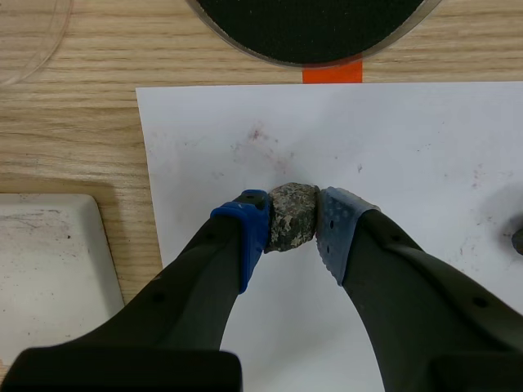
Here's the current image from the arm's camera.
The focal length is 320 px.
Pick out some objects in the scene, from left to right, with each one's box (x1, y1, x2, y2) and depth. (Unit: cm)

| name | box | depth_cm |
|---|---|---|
| white paper sheet | [137, 82, 523, 392] | 11.7 |
| small dark stone | [265, 183, 320, 253] | 13.1 |
| orange tape strip | [302, 61, 363, 84] | 10.6 |

